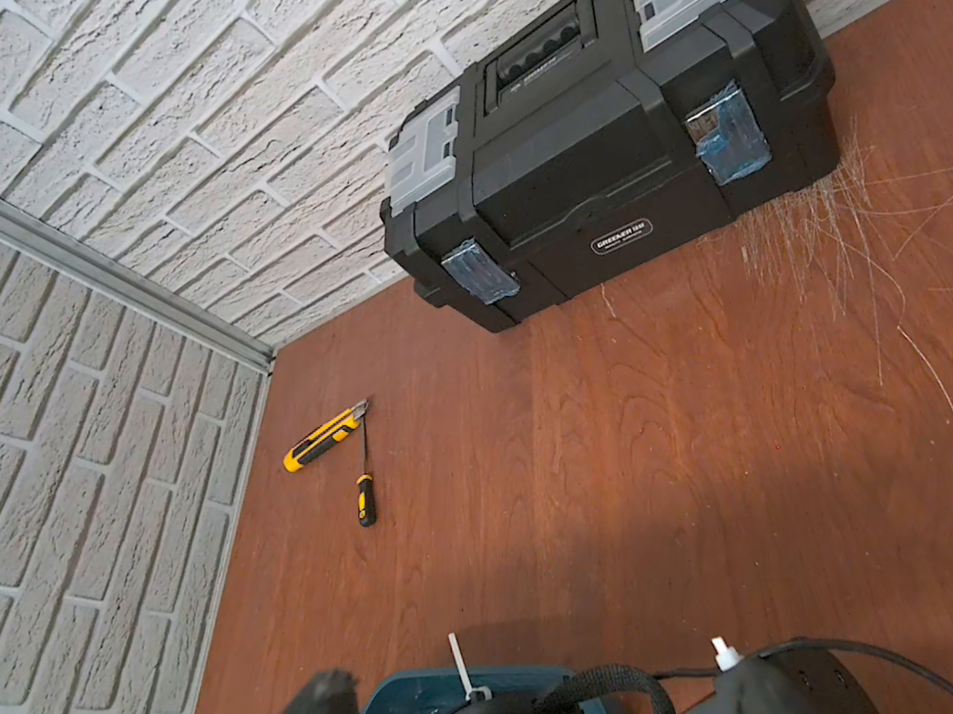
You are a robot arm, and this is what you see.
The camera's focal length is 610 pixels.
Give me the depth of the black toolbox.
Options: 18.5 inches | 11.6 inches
18.5 inches
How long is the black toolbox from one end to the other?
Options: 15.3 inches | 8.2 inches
15.3 inches
